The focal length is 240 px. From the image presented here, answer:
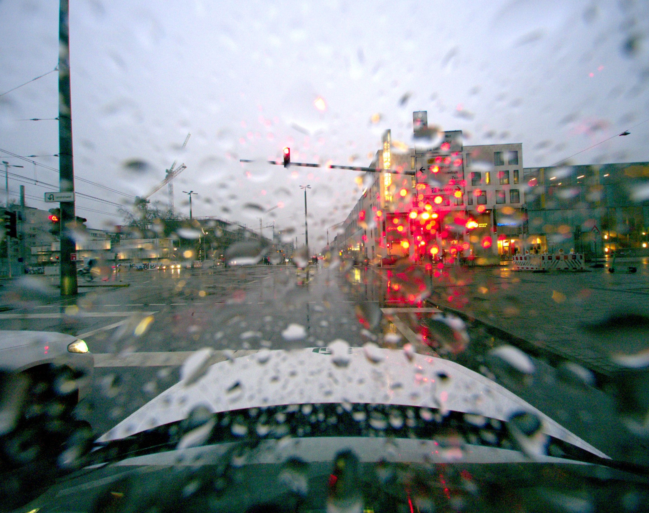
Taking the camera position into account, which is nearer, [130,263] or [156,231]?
[130,263]

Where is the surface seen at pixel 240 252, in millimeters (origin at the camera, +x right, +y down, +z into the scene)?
(-23768, -771, 65030)

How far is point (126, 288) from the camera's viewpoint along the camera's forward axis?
478 inches

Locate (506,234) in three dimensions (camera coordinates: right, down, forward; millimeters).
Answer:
(34744, -4066, 47429)

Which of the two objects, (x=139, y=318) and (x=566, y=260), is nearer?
(x=139, y=318)

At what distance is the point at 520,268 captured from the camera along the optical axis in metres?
16.7

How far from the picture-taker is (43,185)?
32.0 feet

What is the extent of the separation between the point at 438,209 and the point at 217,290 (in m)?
43.2

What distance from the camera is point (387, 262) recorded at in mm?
32717

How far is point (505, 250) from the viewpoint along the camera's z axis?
47.4 meters

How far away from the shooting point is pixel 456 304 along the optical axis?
22.8 feet

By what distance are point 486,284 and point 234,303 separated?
1032cm

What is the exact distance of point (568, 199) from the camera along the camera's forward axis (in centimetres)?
4729

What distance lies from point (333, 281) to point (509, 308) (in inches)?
2014

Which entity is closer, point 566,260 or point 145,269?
point 566,260

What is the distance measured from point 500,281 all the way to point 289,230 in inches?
1269

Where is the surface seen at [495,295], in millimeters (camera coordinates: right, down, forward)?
(5556, 1322, 8127)

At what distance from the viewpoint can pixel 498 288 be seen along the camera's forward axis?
30.3 ft

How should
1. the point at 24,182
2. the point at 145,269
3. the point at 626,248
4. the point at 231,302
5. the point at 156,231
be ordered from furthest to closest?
the point at 156,231 → the point at 145,269 → the point at 626,248 → the point at 24,182 → the point at 231,302

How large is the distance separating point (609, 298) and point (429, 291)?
4833 mm

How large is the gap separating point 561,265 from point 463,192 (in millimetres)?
10031

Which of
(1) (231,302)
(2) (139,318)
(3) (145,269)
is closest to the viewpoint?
(2) (139,318)

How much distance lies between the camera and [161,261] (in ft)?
222
